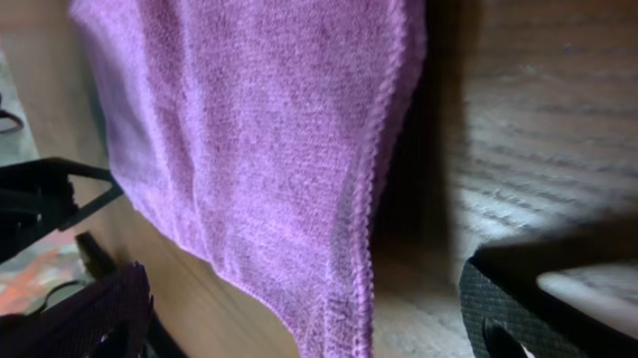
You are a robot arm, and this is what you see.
Q: Gripper needs to go left or right to reach the purple cloth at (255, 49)? Reply in plain English.
A: I'm going with left.
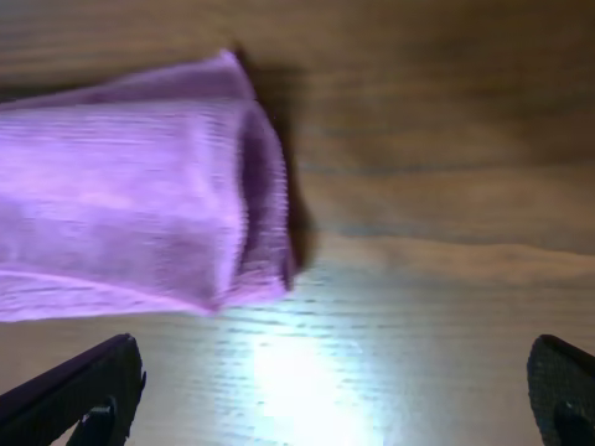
Q: Gripper needs to go left or right to reach the purple cloth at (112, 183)? Reply in plain English.
A: I'm going with left.
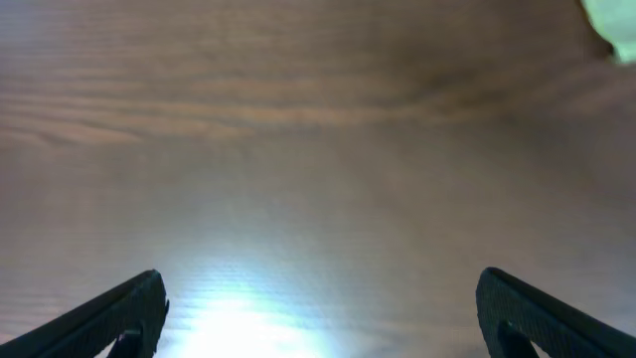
Q: Gripper needs to go left or right to reach the lime-green cloth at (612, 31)? Reply in plain English.
A: I'm going with right.
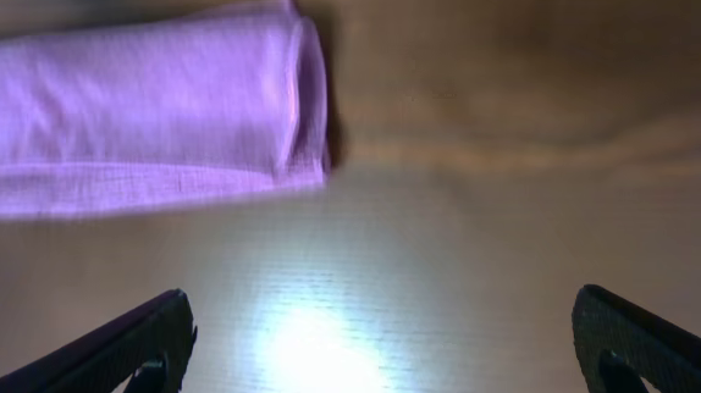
Q: Gripper needs to go left or right to reach the purple cloth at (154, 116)? Reply in plain English.
A: I'm going with left.
